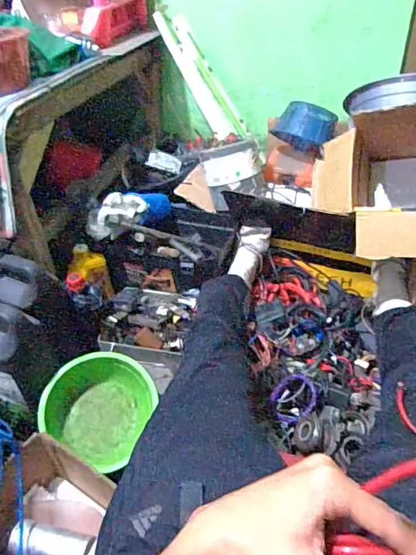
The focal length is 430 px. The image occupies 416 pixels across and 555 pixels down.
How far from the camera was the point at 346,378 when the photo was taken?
3.026ft

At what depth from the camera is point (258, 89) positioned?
1302mm

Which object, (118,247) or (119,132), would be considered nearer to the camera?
(118,247)

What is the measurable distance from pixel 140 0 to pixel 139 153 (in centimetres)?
40.5

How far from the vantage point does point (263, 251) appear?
3.631 ft

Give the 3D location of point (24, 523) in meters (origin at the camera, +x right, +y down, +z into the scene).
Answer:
(-0.286, 0.380, 0.684)

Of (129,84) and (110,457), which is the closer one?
(110,457)

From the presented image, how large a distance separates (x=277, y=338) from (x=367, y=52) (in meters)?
0.81

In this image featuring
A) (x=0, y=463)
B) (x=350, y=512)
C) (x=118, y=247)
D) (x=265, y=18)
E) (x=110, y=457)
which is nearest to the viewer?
(x=350, y=512)

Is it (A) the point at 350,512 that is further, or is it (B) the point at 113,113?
(B) the point at 113,113

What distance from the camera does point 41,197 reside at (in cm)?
97.6

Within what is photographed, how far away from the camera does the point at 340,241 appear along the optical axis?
1.09 meters

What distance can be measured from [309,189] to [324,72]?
1.134ft

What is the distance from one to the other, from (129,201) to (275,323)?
442 millimetres

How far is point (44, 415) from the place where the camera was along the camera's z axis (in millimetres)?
842

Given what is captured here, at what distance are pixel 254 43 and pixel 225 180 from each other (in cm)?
47.2

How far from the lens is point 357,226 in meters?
0.89

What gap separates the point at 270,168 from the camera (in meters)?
1.23

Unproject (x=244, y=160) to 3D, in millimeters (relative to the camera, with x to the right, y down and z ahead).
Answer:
(94, -300, 1084)

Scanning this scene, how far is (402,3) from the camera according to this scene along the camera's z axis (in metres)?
1.05

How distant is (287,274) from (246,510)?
2.918 ft

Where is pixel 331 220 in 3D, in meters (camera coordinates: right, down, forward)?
(0.309, -0.146, 1.084)

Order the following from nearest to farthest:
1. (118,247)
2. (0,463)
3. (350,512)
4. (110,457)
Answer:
(350,512) < (0,463) < (110,457) < (118,247)
